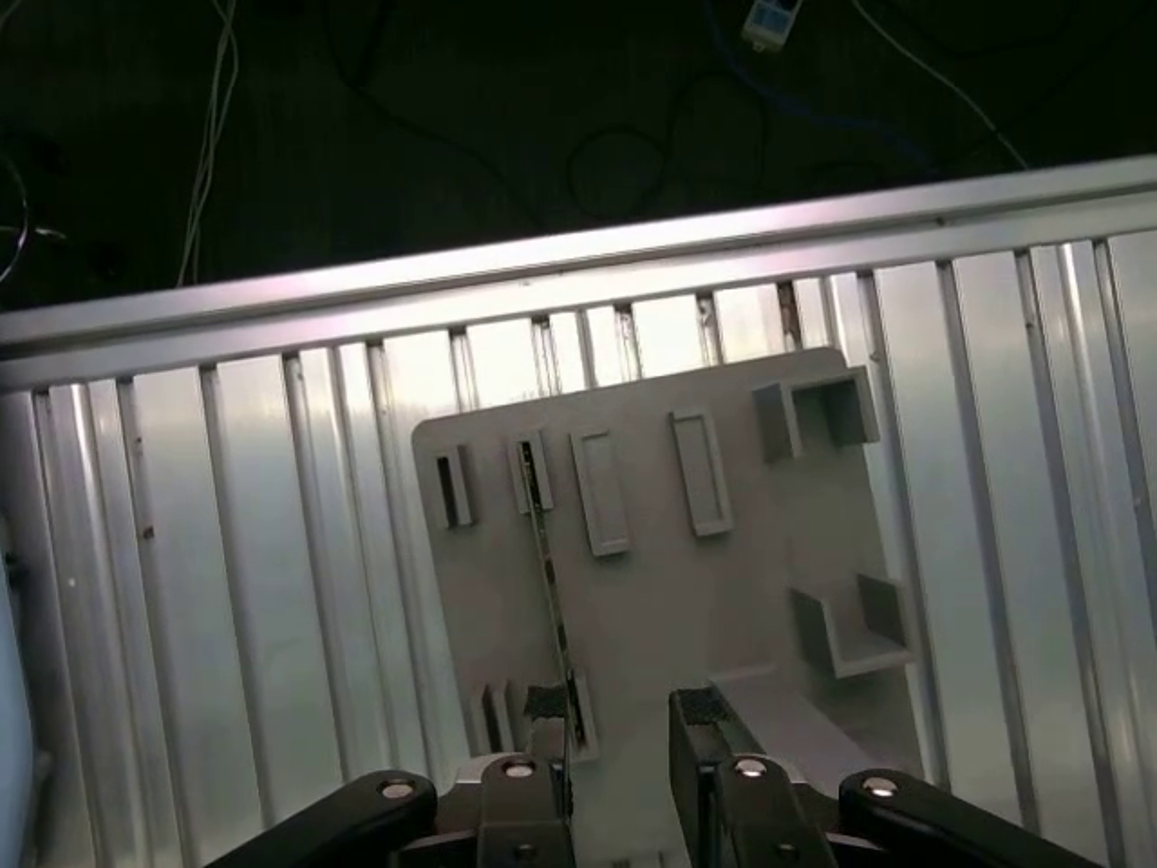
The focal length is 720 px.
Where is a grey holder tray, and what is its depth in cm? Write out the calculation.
Pixel: (713, 532)
Edge pixels: (453, 656), (885, 576)
Apparent size = sqrt((885 - 453)**2 + (656 - 576)**2) = 439 px
True size ~ 20.0 cm
Depth = focal length * true size / apparent size = 720 * 20.0 / 439 = 32.8 cm
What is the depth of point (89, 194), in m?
1.16
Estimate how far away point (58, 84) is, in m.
1.17
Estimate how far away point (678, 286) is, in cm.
34.4
